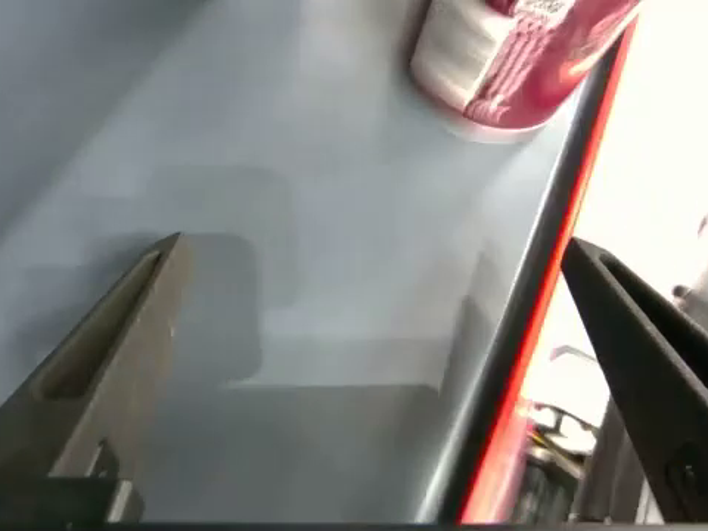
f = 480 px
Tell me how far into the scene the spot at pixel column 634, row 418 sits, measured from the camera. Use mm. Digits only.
96

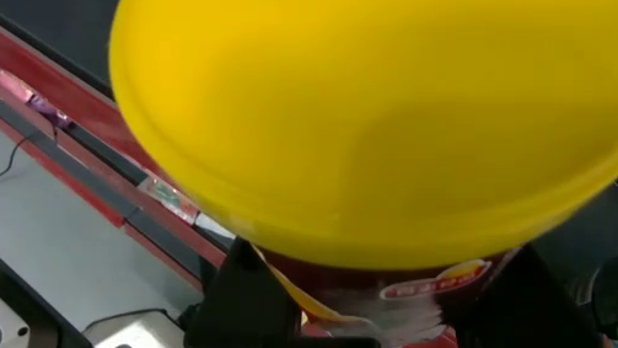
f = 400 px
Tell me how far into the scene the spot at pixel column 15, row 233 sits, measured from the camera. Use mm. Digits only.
1236

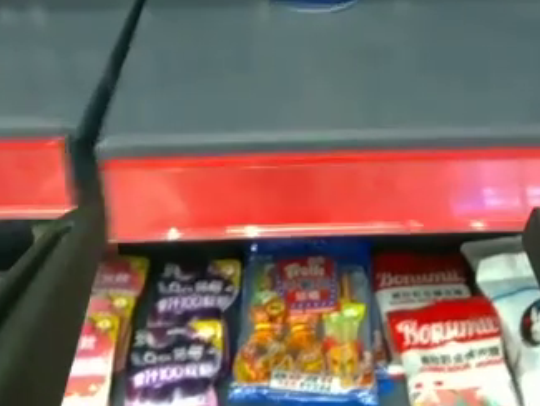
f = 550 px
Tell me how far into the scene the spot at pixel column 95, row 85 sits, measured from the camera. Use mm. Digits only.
307

